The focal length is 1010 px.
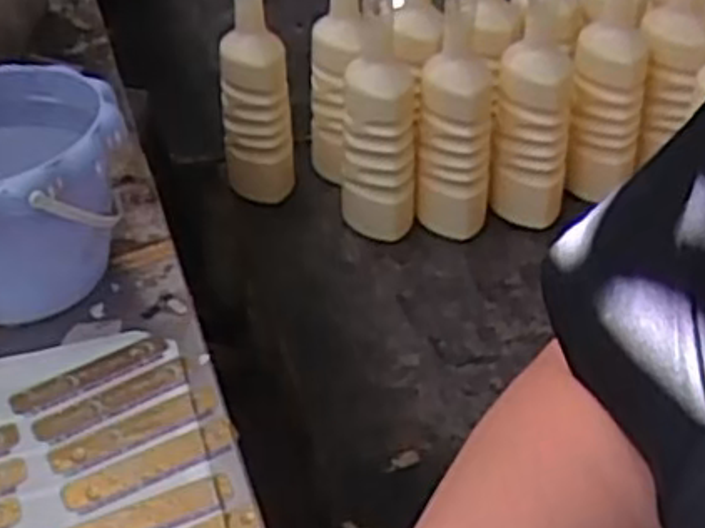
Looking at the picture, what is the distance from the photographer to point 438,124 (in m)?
1.043

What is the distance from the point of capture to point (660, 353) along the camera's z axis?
1.108 ft

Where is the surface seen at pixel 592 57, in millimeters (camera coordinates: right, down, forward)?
(253, -219, 1095)

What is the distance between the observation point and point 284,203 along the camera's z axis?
1185mm

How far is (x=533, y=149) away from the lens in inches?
41.81

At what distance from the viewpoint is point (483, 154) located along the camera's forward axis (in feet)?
3.448

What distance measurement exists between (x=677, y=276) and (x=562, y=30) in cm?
86.2

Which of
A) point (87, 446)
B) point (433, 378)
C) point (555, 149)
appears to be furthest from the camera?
point (555, 149)

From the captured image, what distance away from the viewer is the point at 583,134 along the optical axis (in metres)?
1.098

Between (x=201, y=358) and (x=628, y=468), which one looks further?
(x=201, y=358)

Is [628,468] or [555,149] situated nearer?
[628,468]

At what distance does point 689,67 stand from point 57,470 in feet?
2.682

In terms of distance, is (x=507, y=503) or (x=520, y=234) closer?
(x=507, y=503)

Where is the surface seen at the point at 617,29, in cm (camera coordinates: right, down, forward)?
(27.5, -24.5, 107.9)

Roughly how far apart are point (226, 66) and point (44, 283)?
555mm

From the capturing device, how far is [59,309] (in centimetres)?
60.5

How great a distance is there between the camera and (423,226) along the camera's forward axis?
110.0 centimetres

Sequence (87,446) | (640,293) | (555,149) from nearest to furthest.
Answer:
(640,293), (87,446), (555,149)

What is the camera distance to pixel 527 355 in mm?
967

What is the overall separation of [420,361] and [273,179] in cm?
34.0

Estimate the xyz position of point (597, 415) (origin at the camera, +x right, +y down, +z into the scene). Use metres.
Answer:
(0.088, 0.054, 0.369)

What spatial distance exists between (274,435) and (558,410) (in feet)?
2.209

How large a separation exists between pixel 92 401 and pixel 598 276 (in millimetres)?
297
